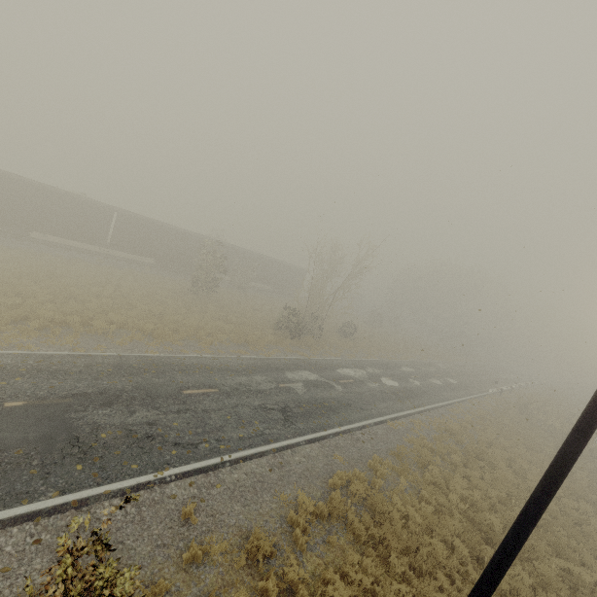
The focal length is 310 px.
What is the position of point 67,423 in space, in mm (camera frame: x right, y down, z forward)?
(-6361, 3460, 8648)

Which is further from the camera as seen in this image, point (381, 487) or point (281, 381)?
point (281, 381)

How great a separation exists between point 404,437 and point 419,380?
1182cm

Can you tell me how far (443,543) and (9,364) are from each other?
14.9 meters

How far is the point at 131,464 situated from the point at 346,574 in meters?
5.99

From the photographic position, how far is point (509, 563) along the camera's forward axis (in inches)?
216

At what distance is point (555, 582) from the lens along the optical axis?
883 centimetres

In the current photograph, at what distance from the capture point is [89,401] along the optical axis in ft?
32.3

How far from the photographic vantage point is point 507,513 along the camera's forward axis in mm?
11580

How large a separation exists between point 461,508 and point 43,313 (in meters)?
19.1

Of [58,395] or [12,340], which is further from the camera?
[12,340]

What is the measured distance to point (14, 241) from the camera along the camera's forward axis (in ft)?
83.0

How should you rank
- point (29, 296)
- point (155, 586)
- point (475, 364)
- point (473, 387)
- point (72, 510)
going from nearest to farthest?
point (155, 586) → point (72, 510) → point (29, 296) → point (473, 387) → point (475, 364)

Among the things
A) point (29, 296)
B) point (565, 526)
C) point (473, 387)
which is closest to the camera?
point (565, 526)

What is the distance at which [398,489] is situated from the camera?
11.1 metres

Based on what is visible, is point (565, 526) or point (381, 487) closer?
point (381, 487)

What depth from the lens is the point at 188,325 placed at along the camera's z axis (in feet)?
67.8
